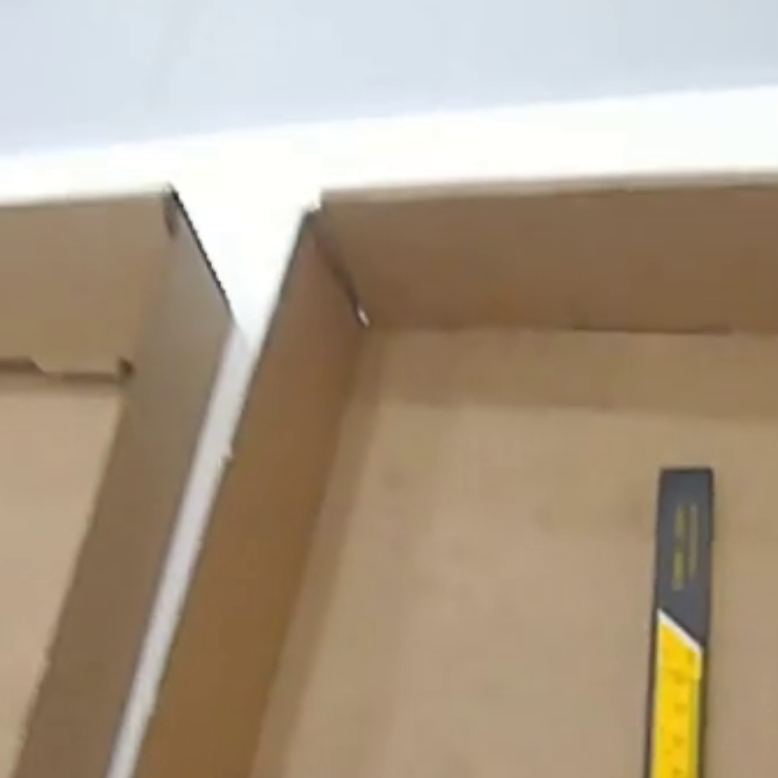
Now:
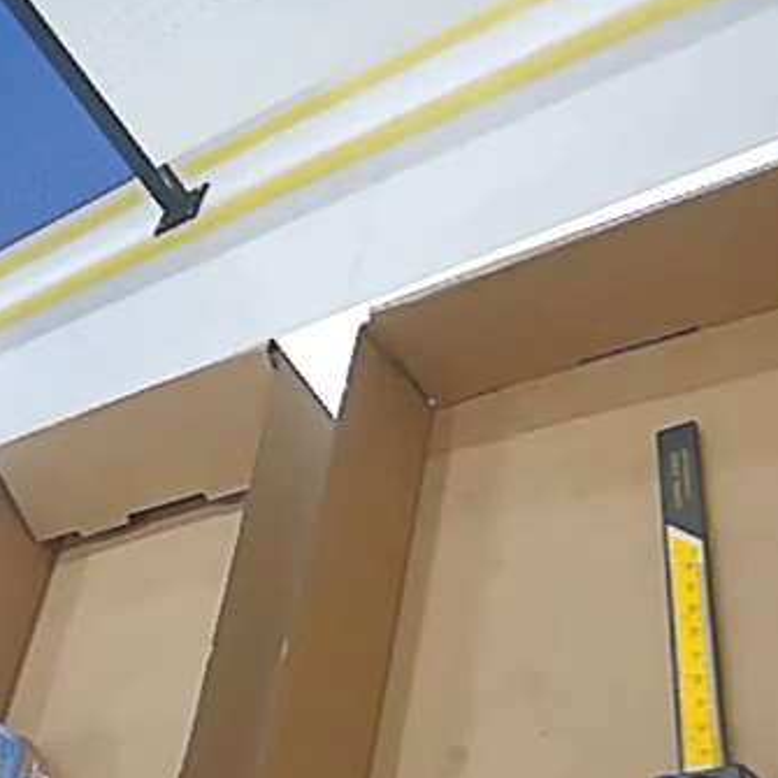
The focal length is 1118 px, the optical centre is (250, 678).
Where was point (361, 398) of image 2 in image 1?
[290, 321]
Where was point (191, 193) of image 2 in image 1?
out of view
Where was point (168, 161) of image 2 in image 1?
out of view
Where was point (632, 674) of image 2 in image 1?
out of view
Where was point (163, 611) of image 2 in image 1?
out of view
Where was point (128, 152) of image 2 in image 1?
out of view
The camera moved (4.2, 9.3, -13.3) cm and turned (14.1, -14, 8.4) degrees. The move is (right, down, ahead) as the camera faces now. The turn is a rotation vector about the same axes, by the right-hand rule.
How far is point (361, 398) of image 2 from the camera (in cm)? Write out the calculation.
In image 1: (290, 321)
Lens distortion: small
Without the rotation = (290, 321) rotated by (-14.1, 14, -8.4) degrees = (530, 579)
Parallax in y = 579 - 398 = 181 px
Pixels from centre = 579 - 678 = -99 px
Depth = (focal length * move down - pixels from centre * move ahead) / parallax = (1118 * 9.3 - (-99) * (-13.3)) / 181 = (10397.4 - 1316.7) / 181 = 9080.7 / 181 = 50.2 cm
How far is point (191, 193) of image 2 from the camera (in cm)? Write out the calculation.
In image 1: out of view, so can't triangulate
Depth by eye ~ 274.8 cm
